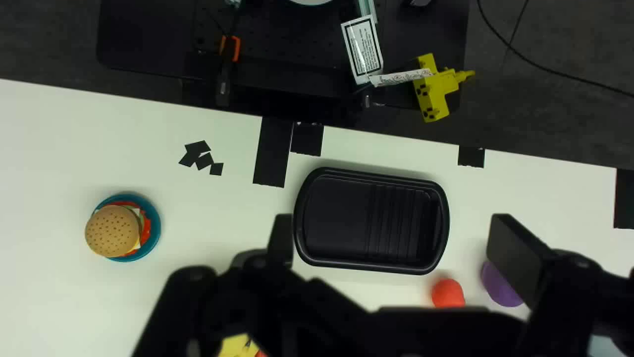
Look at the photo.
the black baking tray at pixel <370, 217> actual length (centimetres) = 25.5
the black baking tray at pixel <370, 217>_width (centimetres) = 15.3
